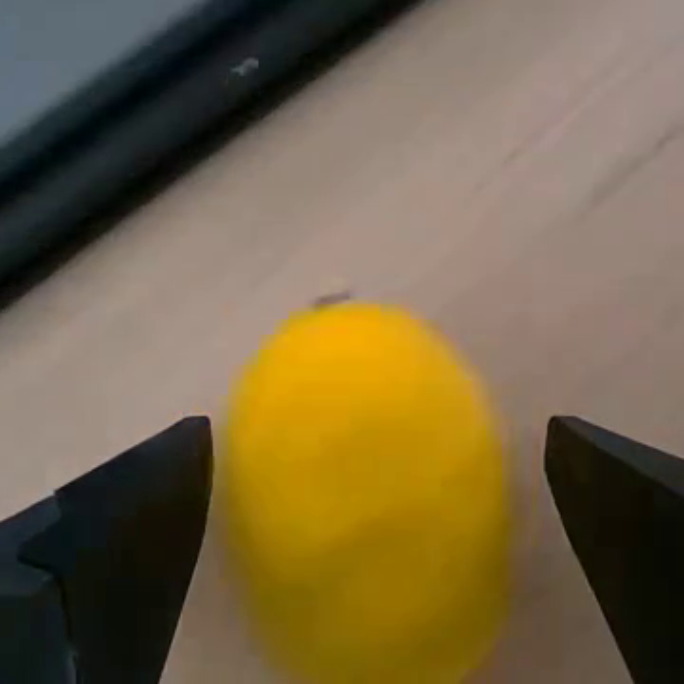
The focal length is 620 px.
Input: sideways + vertical offset from gripper axis to the yellow lemon at x=365, y=483
Measure in cm. Just the number. Count right and down as positive.
Output: -0.3, +0.6
Input: What depth would a depth sensor at the camera report for the yellow lemon at x=365, y=483? Measure in cm. Just the number.
Output: 11.2
